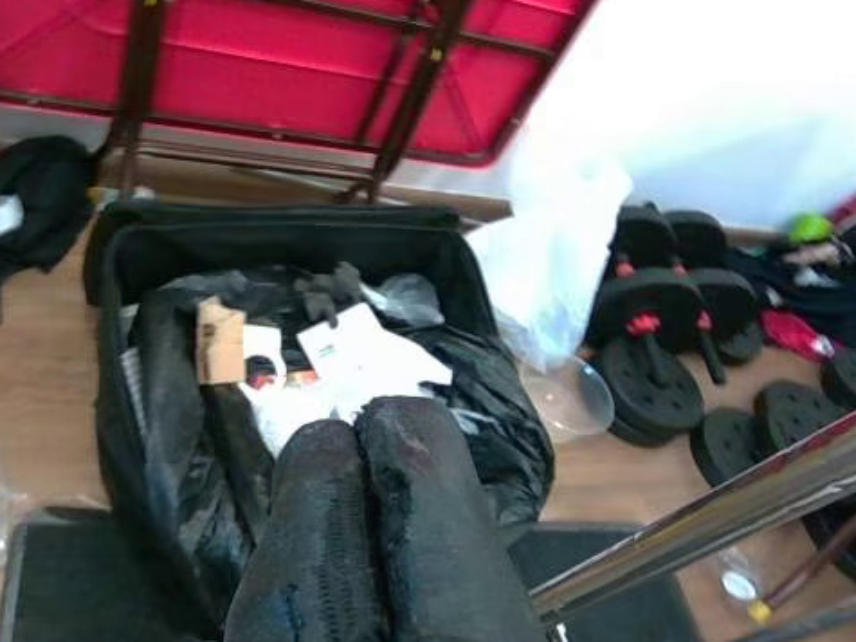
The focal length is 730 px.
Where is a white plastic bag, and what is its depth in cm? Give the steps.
Position in the image: (541, 256)
Edge pixels: (477, 231), (602, 271)
Span in pixels = √((602 - 477)² + (271 - 231)²) = 131 px
Real span ≈ 21.0 cm
Depth = focal length × real span / span in pixels = 730 × 21.0 / 131 = 117.0 cm
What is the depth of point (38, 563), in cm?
79.2
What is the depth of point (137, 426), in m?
0.70
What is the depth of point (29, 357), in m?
0.94
